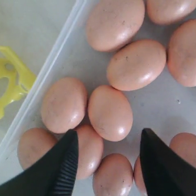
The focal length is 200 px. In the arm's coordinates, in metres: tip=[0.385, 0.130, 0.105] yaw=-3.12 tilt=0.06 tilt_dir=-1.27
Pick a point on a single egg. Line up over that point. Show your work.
Single egg: at (110, 113)
Spot straight below the gripper: (110, 107)
Error right in the image ≈ 0.000 m
Error up in the image ≈ -0.005 m
Image right, in the arm's axes = (cos(yaw), sin(yaw)) = (cos(-3.12), sin(-3.12)) = (-1.000, -0.022)
Image up, in the arm's axes = (-sin(yaw), cos(yaw)) = (0.022, -1.000)
Move = error right × image right + error up × image up = 0.000 × (-1.000, -0.022) + (-0.005) × (0.022, -1.000) = (0.000, 0.005) m
Goal = tip + move = (0.385, 0.130) + (0.000, 0.005) = (0.385, 0.135) m
Distance to move = √(0.000² + 0.005²) = 0.005 m
Lined up before the move (within 0.02 m)? 0.005 < 0.02, so yes
